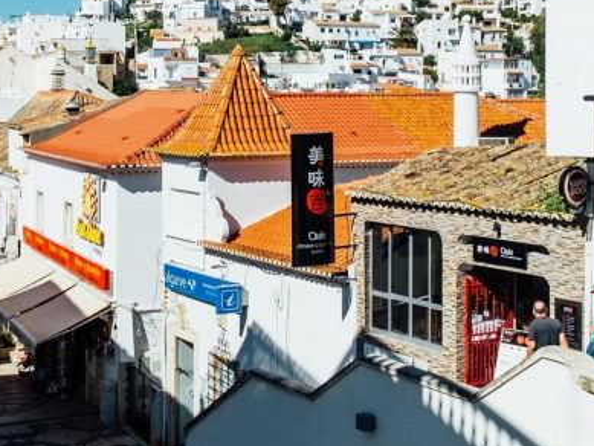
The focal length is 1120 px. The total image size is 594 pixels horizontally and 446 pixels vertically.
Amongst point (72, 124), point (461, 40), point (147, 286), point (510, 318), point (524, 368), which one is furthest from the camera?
point (72, 124)

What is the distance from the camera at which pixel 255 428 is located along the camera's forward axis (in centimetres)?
1986

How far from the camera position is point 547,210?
1675 centimetres

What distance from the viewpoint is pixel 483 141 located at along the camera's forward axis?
85.3ft

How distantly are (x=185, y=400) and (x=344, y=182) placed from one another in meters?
6.27

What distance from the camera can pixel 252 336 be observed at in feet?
76.2

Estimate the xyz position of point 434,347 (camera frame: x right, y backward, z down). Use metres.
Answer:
(2.27, -18.90, 2.06)

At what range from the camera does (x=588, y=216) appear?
16.4m

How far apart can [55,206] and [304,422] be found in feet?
54.1

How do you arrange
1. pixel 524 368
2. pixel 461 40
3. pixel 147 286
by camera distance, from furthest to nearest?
pixel 147 286
pixel 461 40
pixel 524 368

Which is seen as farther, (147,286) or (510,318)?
(147,286)

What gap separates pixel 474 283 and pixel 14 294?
1820 centimetres

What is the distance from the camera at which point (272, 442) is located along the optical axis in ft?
63.5

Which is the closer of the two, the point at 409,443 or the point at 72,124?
the point at 409,443

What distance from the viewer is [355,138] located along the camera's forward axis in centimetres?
2712

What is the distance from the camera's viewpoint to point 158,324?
27355 mm

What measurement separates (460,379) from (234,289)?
20.7ft

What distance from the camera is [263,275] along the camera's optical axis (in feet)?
74.9

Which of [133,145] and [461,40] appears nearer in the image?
[461,40]

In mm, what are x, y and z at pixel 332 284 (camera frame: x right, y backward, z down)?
(634, -20745, 1131)

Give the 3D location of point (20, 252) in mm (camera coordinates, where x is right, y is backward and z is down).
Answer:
(-9420, -37818, 1014)

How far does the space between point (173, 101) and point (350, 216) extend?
15311 mm

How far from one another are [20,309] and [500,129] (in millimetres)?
13896
